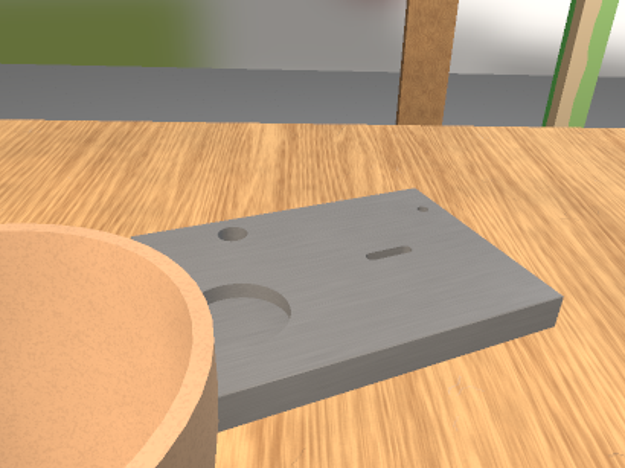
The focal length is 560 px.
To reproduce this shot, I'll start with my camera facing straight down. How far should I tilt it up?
62°
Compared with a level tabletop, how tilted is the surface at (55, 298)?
86°
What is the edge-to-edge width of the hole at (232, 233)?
0.6 inches
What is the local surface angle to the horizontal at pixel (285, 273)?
0°
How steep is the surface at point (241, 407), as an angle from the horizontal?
90°
